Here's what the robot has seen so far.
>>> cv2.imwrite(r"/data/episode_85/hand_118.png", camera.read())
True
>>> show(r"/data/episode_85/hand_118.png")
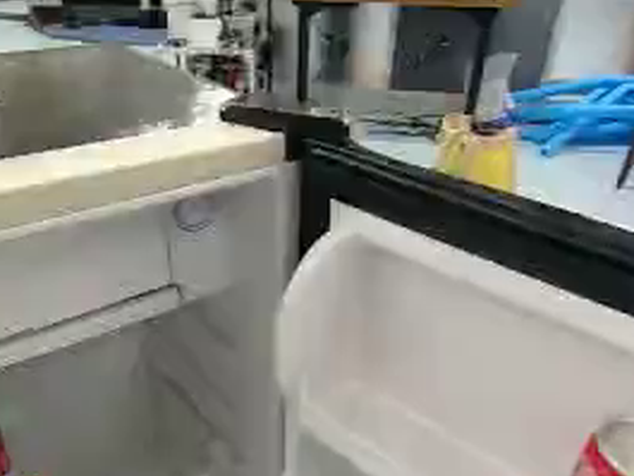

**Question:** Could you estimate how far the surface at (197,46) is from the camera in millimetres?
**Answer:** 2888

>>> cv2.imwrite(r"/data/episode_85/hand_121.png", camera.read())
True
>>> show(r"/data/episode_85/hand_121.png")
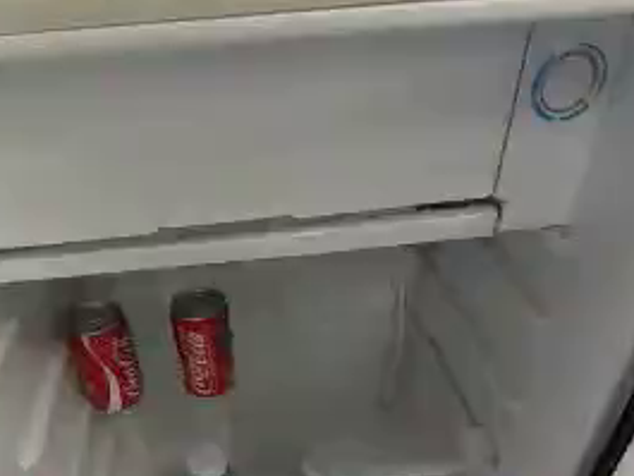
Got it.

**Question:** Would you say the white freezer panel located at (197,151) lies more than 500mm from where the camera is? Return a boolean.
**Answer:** False

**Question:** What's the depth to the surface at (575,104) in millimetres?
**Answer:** 353

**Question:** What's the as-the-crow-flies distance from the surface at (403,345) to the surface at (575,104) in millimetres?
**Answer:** 432

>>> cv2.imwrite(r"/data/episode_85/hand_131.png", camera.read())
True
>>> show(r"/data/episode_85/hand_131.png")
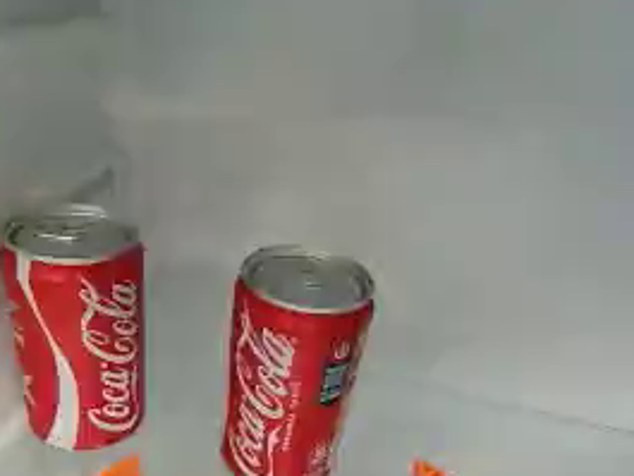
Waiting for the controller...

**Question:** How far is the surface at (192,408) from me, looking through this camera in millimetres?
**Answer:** 389

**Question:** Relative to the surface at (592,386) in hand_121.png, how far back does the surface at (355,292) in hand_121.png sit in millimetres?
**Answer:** 334

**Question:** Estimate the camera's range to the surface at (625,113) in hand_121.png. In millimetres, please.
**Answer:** 341

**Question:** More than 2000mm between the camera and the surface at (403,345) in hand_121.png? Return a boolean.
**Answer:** False

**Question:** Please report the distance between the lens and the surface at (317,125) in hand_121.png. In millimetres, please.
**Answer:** 328

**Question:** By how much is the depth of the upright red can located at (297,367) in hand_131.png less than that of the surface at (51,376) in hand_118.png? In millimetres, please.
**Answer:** 505

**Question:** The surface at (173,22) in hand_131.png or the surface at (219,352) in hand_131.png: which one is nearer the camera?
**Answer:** surface at (173,22) in hand_131.png

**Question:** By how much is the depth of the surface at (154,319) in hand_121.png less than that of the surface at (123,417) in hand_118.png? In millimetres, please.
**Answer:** 194

